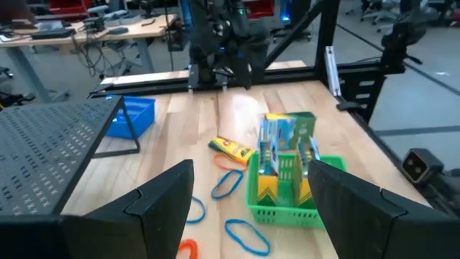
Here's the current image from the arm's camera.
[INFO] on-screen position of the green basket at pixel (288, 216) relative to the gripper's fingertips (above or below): Below.
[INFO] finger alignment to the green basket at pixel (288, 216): Right by 3 inches; down by 7 inches.
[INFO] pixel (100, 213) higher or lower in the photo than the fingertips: Lower.
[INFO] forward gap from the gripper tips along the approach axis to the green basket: 7 inches.
